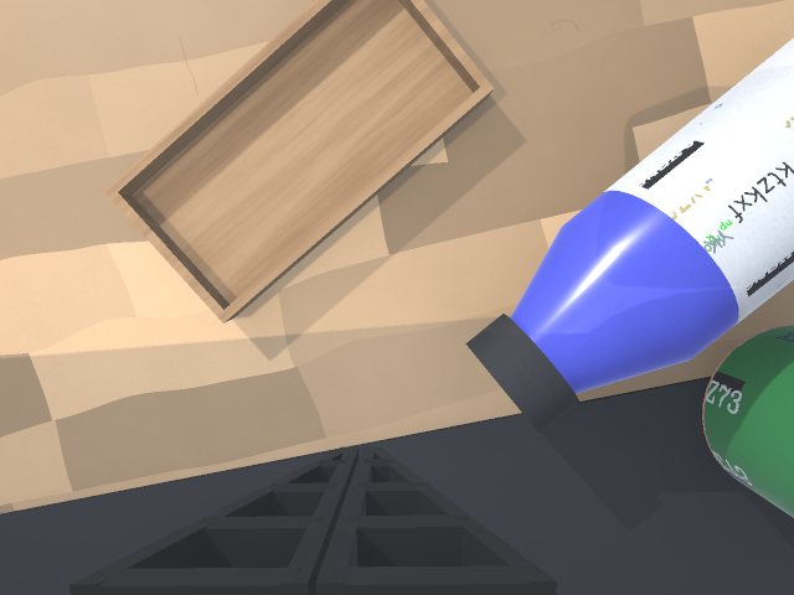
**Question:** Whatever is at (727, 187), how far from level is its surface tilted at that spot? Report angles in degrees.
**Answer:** 29

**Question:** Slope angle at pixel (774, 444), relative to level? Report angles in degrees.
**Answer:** 90

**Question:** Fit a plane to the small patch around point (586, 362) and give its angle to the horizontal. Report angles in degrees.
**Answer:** 24

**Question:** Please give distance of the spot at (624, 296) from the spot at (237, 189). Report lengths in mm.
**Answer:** 110

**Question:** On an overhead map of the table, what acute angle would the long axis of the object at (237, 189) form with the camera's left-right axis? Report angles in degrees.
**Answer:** 41

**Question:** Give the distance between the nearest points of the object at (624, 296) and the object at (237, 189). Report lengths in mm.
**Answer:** 41

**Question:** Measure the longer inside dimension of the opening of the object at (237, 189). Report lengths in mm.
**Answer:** 96

